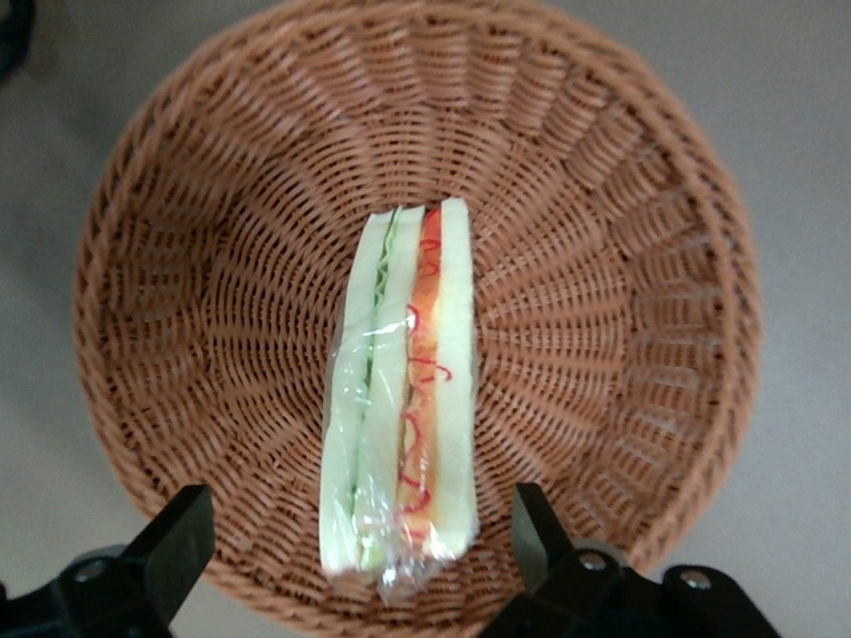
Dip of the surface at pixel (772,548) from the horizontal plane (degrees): 0
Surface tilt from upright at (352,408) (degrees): 46
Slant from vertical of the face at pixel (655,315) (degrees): 26
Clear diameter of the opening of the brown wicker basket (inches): 10.7
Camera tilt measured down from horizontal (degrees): 80
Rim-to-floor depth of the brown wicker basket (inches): 1.8
